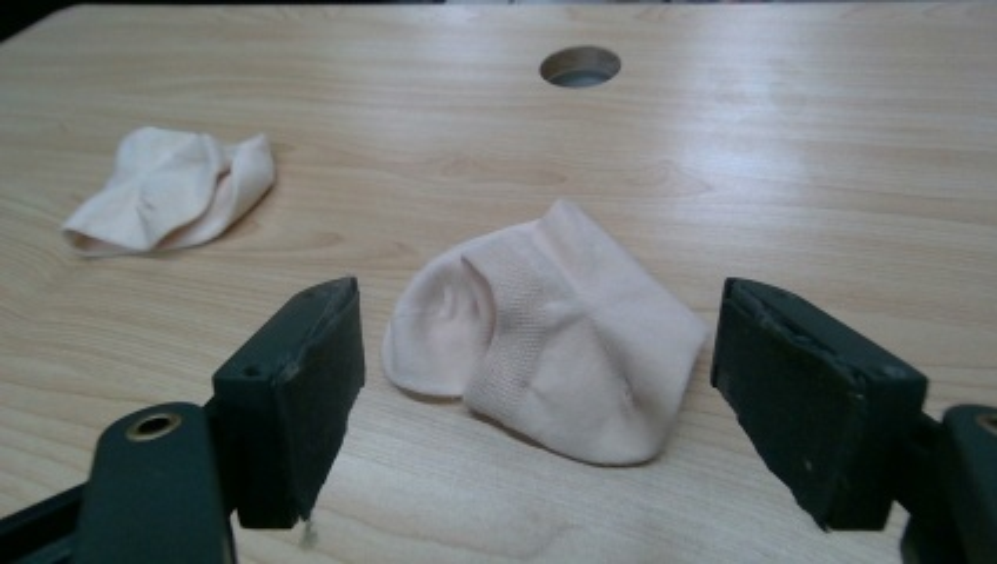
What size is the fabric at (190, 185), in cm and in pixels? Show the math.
Real size ≈ 9.5 cm
Endpoints: (96, 194), (274, 178)
Size in the image = √((274 - 96)² + (194 - 178)²) = 179 px
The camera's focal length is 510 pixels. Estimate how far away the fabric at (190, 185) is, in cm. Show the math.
Depth = focal length · real size / size in the image = 510 · 9.5 / 179 = 27.1 cm
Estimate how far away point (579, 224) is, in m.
0.208
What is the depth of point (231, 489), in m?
0.067
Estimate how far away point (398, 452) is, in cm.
17.6
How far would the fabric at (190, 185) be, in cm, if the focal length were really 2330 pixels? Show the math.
Depth = focal length · real size / size in the image = 2330 · 9.5 / 179 = 123.7 cm
